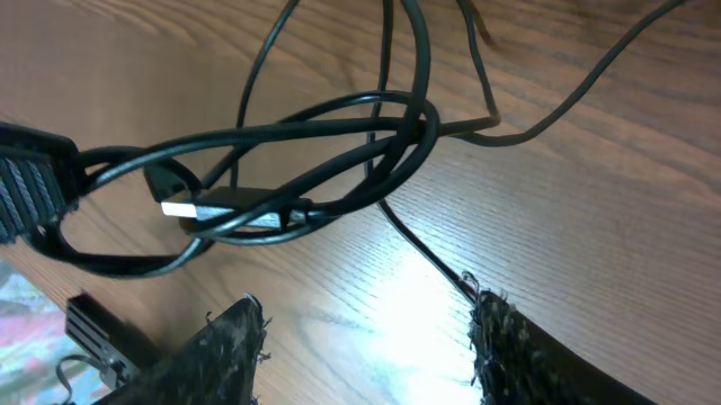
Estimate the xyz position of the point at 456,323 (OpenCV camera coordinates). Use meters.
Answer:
(0.077, 0.095, 0.283)

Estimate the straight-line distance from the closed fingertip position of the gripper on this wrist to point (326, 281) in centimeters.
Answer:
24.3

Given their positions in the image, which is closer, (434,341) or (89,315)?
(434,341)

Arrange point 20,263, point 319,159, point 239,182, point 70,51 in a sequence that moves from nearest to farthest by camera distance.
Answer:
point 319,159
point 239,182
point 70,51
point 20,263

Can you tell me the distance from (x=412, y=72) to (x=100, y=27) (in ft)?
1.292

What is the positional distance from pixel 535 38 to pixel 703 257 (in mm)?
163

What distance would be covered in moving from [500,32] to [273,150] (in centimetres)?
20.9

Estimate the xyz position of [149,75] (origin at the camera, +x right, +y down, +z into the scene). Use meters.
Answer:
(-0.230, -0.138, 0.401)

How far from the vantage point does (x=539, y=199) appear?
0.803 feet

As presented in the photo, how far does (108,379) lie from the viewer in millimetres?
468

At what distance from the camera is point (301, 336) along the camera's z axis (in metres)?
0.356

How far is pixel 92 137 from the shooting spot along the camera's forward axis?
46.5 cm

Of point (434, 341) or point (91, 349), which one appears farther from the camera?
point (91, 349)

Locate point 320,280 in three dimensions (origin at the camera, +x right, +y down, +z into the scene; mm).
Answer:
(-34, 73, 335)

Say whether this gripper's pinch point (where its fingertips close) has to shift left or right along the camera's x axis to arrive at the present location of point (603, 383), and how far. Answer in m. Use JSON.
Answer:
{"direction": "right", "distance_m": 0.037}

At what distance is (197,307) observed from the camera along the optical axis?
42.1 cm

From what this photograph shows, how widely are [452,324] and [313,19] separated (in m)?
0.271

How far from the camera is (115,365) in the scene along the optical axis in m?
0.462

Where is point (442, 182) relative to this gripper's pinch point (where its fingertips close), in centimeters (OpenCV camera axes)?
(6.4, -4.8, 17.8)

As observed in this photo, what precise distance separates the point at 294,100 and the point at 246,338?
0.264 m

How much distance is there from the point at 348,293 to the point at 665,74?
26.6 centimetres

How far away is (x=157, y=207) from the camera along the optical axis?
0.427 metres

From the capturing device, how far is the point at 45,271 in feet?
1.890

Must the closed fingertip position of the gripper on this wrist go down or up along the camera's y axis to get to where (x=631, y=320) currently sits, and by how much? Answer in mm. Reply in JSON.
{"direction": "down", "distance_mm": 41}

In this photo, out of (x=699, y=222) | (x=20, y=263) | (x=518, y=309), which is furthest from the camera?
(x=20, y=263)

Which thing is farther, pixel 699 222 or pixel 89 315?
pixel 89 315

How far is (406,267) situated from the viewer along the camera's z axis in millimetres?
295
